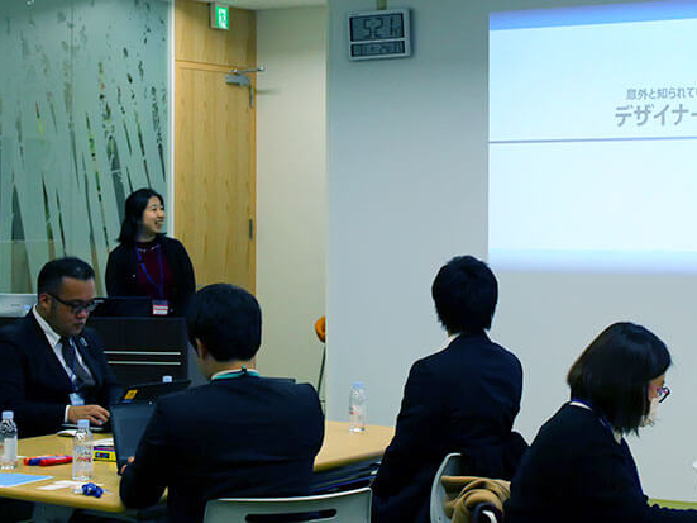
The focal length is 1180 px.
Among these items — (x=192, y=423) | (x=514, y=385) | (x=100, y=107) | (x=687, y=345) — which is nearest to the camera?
(x=192, y=423)

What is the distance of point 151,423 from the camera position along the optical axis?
125 inches

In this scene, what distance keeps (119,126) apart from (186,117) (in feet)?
2.00

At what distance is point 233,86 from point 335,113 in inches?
103

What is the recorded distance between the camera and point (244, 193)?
9.66m

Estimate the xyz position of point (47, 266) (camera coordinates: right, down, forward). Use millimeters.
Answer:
(-1161, 20, 4647)

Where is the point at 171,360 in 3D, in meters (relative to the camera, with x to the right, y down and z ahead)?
(-1.02, 0.57, 6.92)

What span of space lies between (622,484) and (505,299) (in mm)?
3822

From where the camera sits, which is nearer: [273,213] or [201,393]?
[201,393]

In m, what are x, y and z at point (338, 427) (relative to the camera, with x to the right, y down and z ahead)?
(-0.04, 0.70, 5.00)

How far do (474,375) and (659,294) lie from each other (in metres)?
2.78

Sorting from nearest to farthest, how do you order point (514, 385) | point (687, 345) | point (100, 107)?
point (514, 385)
point (687, 345)
point (100, 107)

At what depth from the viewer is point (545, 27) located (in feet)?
21.2

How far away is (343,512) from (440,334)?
3.72 metres

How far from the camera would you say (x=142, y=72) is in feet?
29.2

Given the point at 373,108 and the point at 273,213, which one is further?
the point at 273,213

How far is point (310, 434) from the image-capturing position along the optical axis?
3.32 metres

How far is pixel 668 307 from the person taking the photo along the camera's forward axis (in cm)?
623

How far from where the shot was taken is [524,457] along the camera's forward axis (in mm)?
2978

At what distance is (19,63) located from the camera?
316 inches

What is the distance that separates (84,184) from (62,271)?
13.0 ft

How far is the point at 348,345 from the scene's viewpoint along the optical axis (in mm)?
7092

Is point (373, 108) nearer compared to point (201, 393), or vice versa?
point (201, 393)
